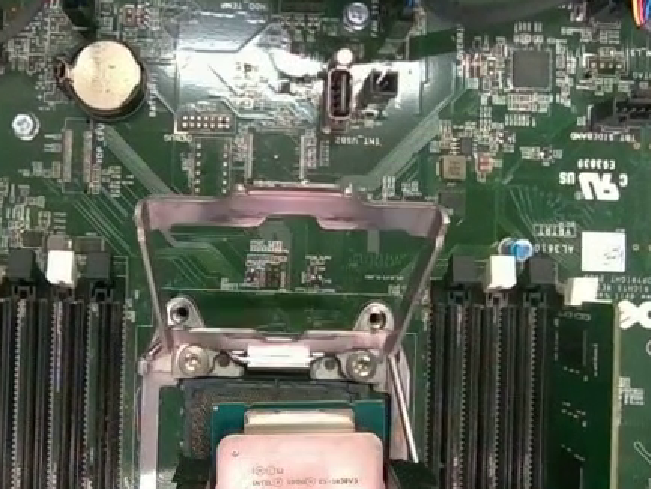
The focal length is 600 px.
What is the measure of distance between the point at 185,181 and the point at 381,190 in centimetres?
5.7

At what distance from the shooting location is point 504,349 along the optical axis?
174 millimetres

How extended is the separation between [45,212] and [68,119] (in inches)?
1.09

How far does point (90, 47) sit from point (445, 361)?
13.4 centimetres

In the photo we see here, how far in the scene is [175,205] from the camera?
168mm

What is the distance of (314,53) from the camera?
0.175 meters

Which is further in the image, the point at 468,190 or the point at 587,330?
the point at 468,190

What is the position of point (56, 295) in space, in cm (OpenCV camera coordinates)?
(-7.5, 1.4, 15.9)

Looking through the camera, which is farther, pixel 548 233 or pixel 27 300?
pixel 548 233

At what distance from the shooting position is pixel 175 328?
0.165 m

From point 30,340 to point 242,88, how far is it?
0.309ft

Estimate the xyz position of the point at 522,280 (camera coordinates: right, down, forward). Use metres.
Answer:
(0.052, 0.010, 0.164)

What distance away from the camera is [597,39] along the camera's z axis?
0.185m

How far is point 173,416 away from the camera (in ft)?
0.539

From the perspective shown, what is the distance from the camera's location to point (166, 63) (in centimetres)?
17.0

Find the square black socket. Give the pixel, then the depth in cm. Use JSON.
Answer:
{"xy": [230, 394], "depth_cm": 15.6}

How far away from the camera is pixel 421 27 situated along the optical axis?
179 millimetres
